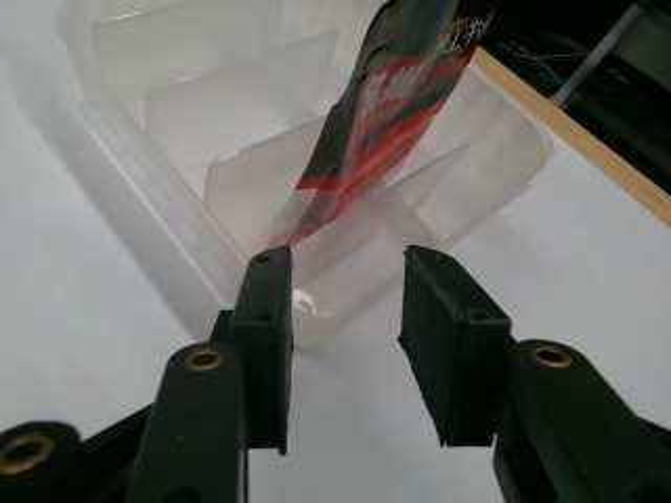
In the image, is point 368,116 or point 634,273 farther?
point 634,273

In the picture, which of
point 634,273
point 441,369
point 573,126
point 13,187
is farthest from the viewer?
point 573,126

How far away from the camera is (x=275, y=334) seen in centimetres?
7.2

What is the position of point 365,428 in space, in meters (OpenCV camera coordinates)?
(0.014, 0.085, 0.218)

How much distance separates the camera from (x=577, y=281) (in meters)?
0.308

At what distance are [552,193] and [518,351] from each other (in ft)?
1.013

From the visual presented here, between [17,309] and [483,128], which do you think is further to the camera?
[483,128]

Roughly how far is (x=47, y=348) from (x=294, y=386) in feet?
0.370

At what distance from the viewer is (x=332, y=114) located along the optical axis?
137mm

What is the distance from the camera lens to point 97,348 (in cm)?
20.0

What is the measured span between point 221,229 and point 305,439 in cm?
10.3

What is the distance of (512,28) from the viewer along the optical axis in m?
1.809

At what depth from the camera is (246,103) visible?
0.260 metres

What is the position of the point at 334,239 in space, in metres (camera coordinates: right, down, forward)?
(-0.001, -0.006, 0.223)

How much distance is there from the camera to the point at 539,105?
0.433m

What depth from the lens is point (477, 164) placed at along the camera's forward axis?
25.0 centimetres

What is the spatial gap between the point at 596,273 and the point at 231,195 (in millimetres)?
249
